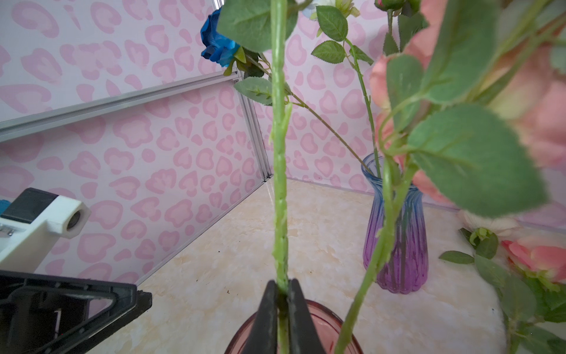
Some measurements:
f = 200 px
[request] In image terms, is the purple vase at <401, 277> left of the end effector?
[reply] no
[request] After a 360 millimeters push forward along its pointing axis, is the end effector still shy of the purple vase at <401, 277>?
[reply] no
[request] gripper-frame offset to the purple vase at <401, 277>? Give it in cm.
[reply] Move the gripper 20.2 centimeters to the right, 19.7 centimeters down and 15.9 centimeters forward.
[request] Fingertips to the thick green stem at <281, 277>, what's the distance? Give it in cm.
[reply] About 1.1 centimeters straight-line.
